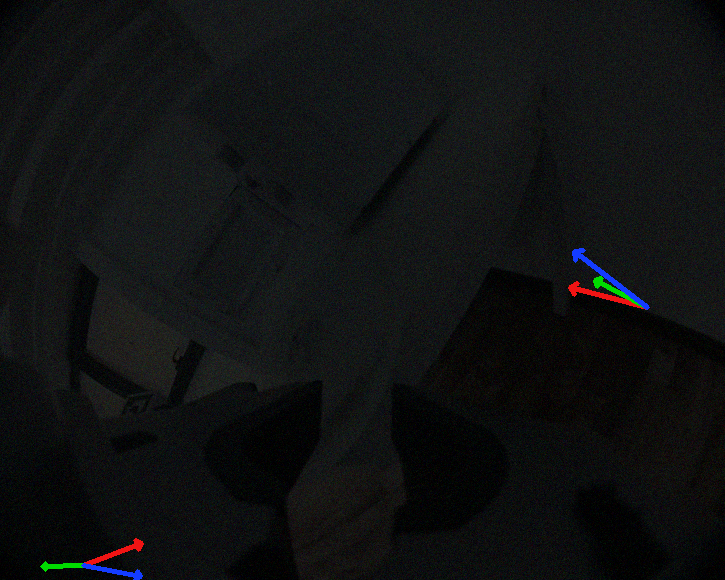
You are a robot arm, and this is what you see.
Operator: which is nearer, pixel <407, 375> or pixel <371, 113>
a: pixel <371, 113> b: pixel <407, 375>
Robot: b
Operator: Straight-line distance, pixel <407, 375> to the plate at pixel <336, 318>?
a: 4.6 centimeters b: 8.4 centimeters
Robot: b
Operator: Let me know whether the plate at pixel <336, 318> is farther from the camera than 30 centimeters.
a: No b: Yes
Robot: a
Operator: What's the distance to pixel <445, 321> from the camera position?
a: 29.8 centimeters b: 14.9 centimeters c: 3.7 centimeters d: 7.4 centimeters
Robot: b
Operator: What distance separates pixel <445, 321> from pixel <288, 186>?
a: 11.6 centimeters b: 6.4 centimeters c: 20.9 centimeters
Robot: c
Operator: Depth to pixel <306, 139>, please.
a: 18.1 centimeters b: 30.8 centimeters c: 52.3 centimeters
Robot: a
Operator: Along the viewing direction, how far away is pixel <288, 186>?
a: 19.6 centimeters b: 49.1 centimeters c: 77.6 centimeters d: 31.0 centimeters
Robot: a
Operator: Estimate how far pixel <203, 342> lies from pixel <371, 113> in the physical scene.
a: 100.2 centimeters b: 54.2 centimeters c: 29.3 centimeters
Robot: a
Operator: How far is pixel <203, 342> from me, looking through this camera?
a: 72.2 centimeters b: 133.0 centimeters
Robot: a
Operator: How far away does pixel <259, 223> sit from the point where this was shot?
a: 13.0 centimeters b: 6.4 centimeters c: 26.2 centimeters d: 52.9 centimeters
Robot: d
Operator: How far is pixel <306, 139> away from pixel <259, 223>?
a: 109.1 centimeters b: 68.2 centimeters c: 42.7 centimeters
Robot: c
